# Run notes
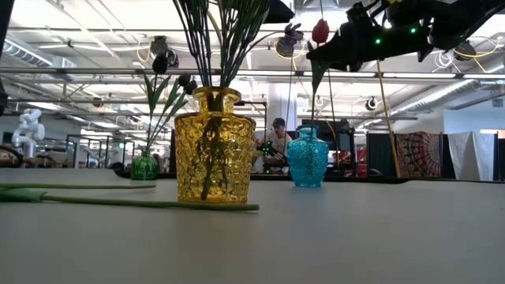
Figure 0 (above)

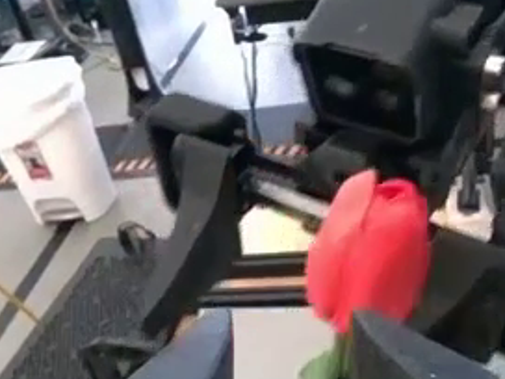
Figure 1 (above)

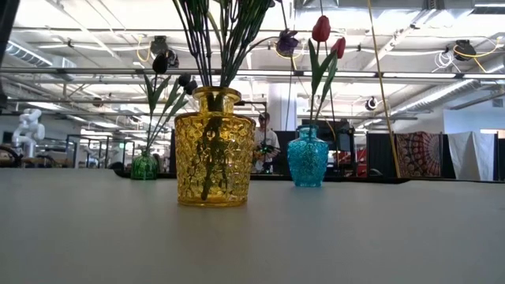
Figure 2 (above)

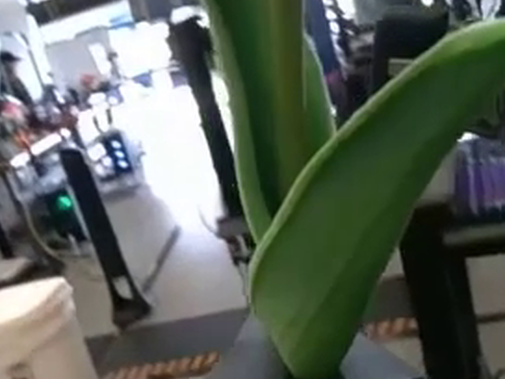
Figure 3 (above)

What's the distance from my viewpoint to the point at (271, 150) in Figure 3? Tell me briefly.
Maybe 9 cm.
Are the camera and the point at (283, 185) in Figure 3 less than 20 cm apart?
Yes.
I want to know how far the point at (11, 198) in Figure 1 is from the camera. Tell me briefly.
Maybe 282 cm.
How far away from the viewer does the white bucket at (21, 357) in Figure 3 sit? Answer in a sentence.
The white bucket at (21, 357) in Figure 3 sits about 216 cm away.
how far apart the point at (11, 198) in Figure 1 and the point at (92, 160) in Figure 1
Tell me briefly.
Somewhere around 65 cm.
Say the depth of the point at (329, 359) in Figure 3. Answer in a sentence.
I'd say 8 cm.
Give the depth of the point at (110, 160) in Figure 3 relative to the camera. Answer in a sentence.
The camera is 522 cm from the point at (110, 160) in Figure 3.
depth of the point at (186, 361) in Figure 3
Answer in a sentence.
It's about 267 cm away.
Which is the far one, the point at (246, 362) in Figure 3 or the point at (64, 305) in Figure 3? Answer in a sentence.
The point at (64, 305) in Figure 3 is the farther one.
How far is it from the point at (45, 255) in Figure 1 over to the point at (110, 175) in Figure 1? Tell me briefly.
44 cm
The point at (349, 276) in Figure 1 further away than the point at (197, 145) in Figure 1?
No.
